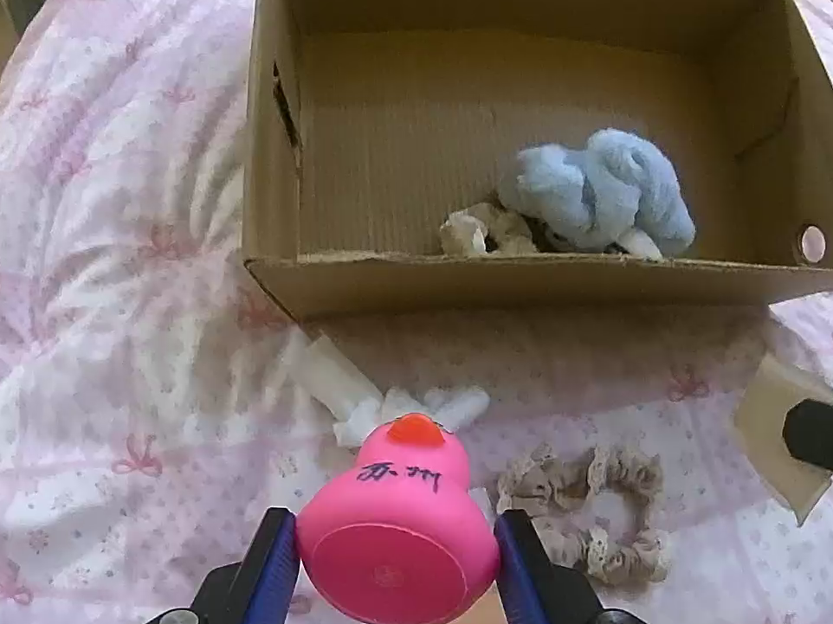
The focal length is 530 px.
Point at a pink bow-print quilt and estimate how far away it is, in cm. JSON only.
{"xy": [125, 276], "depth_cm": 25.7}
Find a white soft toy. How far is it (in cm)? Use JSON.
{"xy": [366, 398], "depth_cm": 20.5}
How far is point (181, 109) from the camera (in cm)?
30.2
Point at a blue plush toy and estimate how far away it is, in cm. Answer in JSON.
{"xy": [601, 191], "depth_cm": 20.4}
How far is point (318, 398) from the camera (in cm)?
21.5
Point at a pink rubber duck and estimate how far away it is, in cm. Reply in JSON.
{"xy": [397, 536], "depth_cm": 10.0}
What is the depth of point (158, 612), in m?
0.185
